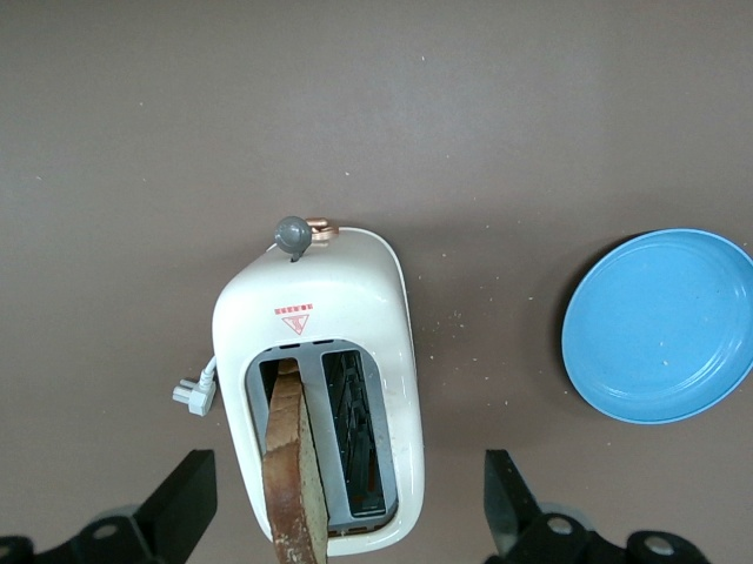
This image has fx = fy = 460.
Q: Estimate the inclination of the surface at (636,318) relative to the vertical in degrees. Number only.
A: 89
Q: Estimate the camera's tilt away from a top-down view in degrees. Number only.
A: 13
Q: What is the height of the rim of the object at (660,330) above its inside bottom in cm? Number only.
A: 1.6
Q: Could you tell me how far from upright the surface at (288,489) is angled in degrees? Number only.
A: 54
